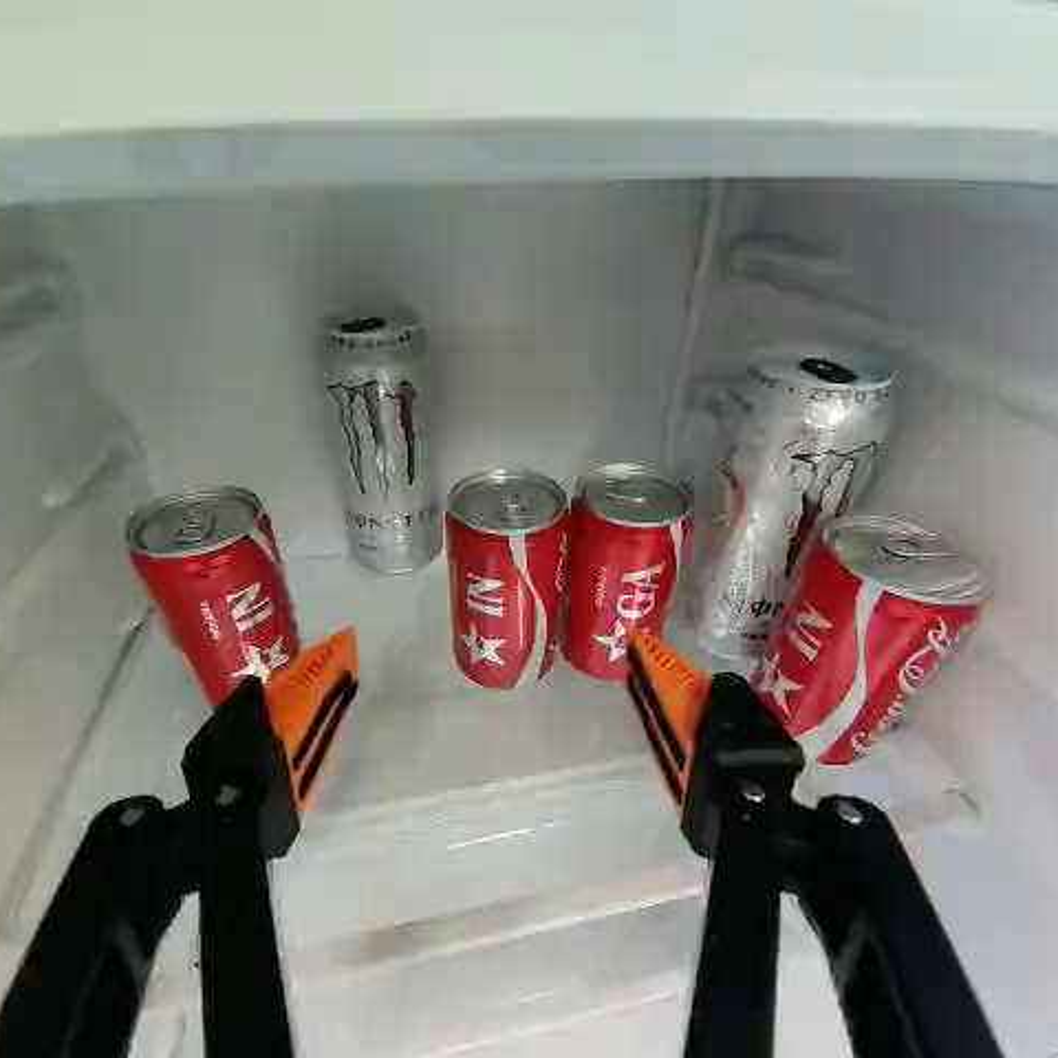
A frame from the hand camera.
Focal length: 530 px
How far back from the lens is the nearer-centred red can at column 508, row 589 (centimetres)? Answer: 23.6 centimetres
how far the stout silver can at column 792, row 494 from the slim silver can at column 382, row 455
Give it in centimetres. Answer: 20.8 centimetres
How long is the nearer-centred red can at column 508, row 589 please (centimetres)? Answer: 11.1 centimetres
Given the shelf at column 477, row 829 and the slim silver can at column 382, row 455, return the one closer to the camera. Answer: The shelf
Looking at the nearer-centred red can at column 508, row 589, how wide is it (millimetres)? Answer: 55 millimetres
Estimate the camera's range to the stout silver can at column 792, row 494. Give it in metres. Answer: 0.226 metres
